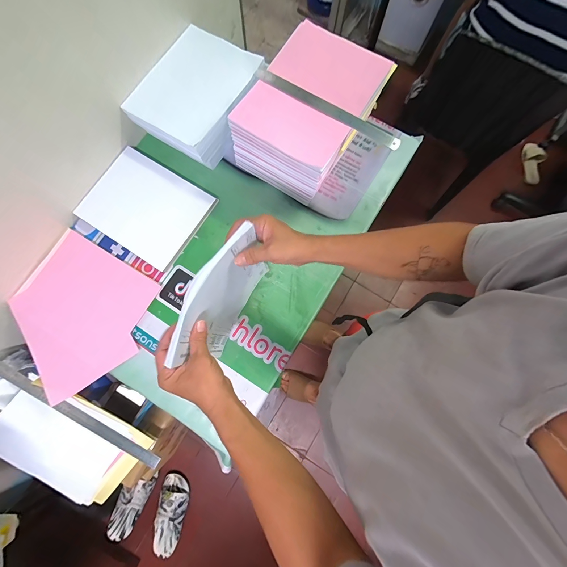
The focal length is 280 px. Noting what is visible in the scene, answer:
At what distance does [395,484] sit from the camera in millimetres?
220

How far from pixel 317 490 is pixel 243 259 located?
0.311 meters

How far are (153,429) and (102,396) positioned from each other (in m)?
0.160

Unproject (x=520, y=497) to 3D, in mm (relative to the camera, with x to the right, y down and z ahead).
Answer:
(132, 119, 155)

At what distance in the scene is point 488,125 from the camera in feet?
3.026

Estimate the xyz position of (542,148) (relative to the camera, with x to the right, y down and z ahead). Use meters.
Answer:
(1.351, -0.701, 1.455)

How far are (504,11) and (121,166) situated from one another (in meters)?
1.047

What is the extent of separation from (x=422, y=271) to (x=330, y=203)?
0.365m

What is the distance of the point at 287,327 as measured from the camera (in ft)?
2.085

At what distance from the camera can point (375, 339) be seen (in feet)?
1.281

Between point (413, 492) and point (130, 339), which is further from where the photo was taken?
point (130, 339)

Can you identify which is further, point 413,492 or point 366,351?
point 366,351

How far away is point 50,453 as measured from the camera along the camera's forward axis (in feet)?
2.201

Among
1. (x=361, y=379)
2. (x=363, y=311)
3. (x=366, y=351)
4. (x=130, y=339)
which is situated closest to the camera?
(x=361, y=379)

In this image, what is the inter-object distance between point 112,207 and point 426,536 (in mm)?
788

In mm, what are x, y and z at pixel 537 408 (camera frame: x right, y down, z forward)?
(147, 73, 162)

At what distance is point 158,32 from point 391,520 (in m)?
0.955

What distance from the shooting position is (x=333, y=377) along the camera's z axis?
499mm

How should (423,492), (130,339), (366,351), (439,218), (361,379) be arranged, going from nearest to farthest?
(423,492), (361,379), (366,351), (130,339), (439,218)

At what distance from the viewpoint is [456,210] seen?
1576 millimetres

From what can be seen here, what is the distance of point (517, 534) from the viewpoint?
0.148 m

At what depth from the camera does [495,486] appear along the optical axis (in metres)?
0.166

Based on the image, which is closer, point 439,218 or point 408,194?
point 408,194
